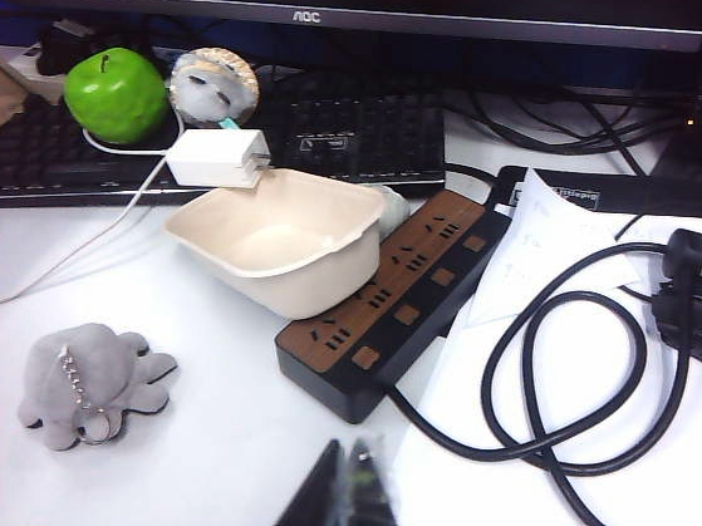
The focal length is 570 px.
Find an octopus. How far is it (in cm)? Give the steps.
Position in the image: (92, 382)
Opposite edges: (82, 443), (110, 327)
Size in the image = √((110 − 82)² + (443 − 327)²) = 119 px
Real size ≈ 7.1 cm
Depth = focal length × real size ÷ size in the image = 570 × 7.1 ÷ 119 = 34.0 cm
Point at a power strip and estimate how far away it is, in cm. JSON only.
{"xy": [392, 301], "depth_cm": 38.9}
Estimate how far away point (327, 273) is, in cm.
34.7
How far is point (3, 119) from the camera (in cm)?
58.1
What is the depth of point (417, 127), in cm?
52.5
